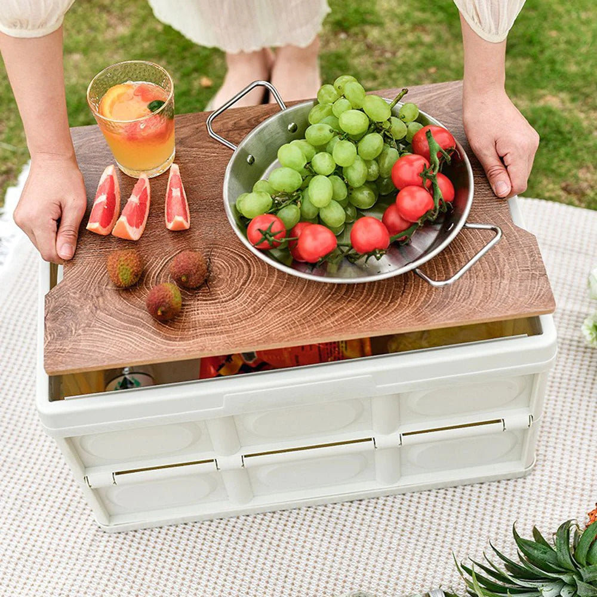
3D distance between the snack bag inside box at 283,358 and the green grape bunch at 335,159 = 0.7 feet
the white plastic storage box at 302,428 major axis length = 1.6 feet
